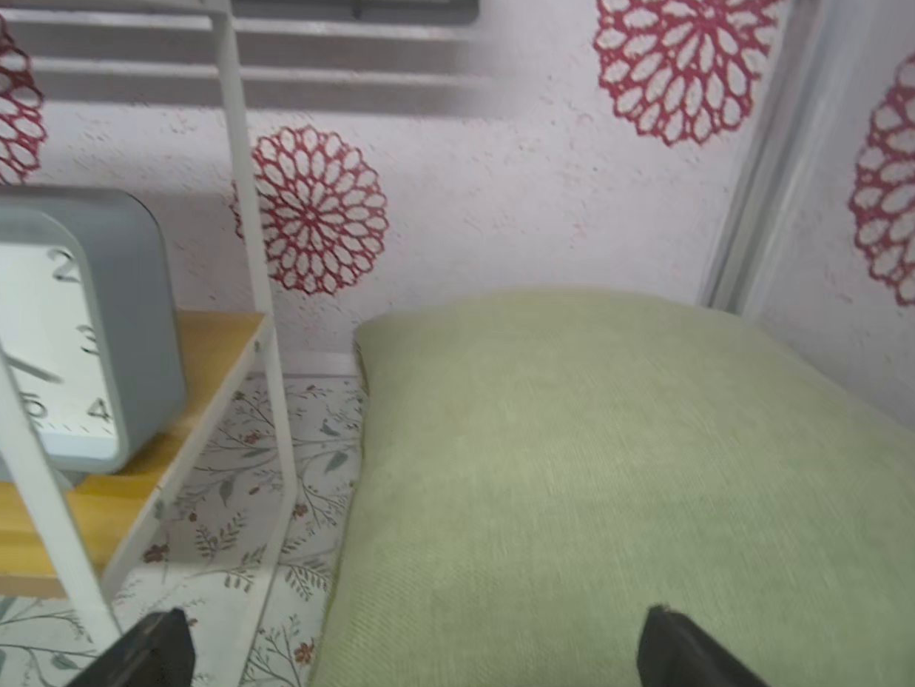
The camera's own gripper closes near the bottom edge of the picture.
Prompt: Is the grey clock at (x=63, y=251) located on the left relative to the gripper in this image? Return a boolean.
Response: True

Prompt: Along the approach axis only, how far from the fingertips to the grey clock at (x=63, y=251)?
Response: About 4.0 inches

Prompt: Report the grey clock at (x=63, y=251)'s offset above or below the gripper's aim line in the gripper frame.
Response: Up by 1.7 inches

